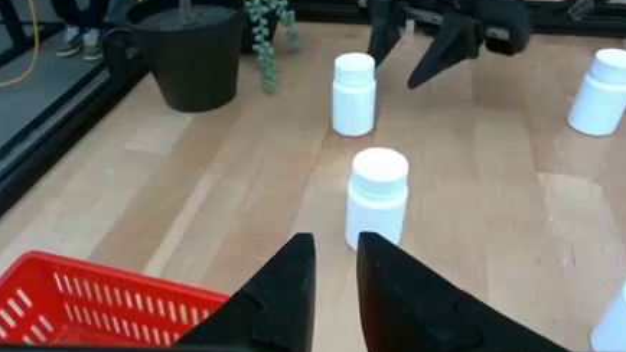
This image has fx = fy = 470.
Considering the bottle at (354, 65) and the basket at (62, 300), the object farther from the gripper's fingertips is the bottle.
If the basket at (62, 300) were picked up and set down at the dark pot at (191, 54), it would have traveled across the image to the right.
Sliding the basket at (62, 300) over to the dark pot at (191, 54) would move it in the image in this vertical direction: up.
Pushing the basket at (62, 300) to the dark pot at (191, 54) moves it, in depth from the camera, farther
